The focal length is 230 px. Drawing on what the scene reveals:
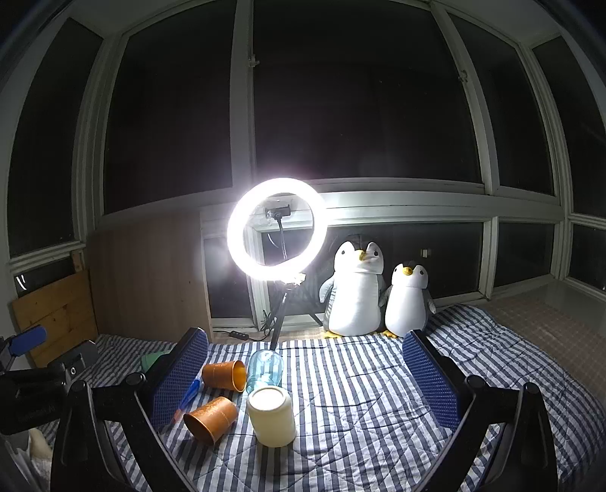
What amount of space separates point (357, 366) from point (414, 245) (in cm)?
47.1

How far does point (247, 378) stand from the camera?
445mm

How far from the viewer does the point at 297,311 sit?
2.637 ft

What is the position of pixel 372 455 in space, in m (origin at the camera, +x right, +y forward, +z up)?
(0.110, 0.270, -0.316)

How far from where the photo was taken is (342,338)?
63.8 cm

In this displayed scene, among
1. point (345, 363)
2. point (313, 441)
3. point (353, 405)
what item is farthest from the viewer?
point (345, 363)

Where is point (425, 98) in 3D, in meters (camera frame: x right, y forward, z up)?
(0.455, 0.631, 0.617)

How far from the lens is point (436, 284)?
794 mm

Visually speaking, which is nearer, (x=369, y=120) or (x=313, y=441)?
(x=313, y=441)

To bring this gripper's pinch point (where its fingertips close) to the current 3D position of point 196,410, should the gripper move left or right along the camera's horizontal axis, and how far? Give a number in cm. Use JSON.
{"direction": "left", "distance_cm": 19.0}

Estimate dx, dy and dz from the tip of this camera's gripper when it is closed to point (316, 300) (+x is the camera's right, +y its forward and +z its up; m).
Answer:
(0.041, 0.653, -0.095)

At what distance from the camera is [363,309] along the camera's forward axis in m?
0.648

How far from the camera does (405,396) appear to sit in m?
0.386

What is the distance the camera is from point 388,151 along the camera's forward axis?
0.684m

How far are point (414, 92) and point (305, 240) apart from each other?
70.5cm

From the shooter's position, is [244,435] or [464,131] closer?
[244,435]

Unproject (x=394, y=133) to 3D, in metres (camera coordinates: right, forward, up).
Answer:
(0.308, 0.669, 0.440)

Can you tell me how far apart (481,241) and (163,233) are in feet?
3.900

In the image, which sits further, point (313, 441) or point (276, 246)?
point (276, 246)

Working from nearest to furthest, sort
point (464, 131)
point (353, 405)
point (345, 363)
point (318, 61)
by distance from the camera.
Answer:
point (353, 405) → point (345, 363) → point (318, 61) → point (464, 131)

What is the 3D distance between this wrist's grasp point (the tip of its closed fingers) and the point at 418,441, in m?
0.361

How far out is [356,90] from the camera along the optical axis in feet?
2.080

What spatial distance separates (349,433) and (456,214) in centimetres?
73.1

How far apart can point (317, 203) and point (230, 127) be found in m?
0.383

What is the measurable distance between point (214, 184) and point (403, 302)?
0.662 m

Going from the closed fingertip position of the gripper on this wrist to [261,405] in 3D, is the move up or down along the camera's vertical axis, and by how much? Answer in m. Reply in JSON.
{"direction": "down", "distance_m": 0.184}

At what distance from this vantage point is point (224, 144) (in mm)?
641
